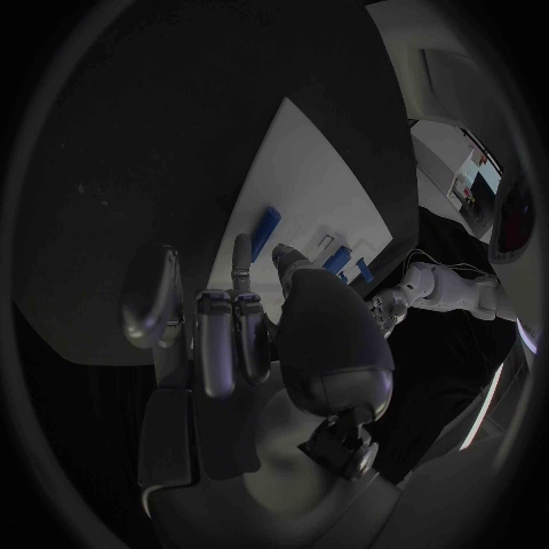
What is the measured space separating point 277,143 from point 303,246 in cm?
11.2

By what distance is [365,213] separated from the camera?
0.205 meters

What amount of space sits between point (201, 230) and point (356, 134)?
0.550ft

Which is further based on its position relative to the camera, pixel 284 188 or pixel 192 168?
pixel 284 188

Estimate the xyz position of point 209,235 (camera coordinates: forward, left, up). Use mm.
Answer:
(143, 60, 31)

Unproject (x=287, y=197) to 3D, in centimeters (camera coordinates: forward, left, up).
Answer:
(14.0, -1.6, 5.9)

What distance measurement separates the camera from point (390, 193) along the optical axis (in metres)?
0.199

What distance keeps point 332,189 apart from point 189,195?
14.3cm

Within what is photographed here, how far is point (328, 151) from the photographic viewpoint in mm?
119

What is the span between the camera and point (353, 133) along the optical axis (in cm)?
11.0

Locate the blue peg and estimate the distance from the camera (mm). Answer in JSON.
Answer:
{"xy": [265, 232], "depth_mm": 140}

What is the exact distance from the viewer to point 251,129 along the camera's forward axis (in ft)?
0.293

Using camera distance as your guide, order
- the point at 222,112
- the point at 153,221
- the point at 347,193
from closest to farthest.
the point at 222,112, the point at 153,221, the point at 347,193

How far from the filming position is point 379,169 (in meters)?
0.154

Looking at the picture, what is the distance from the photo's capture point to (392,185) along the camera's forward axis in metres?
0.188

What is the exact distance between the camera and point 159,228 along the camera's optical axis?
11.2cm

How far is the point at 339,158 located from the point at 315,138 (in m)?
0.037

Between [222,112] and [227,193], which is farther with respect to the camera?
[227,193]
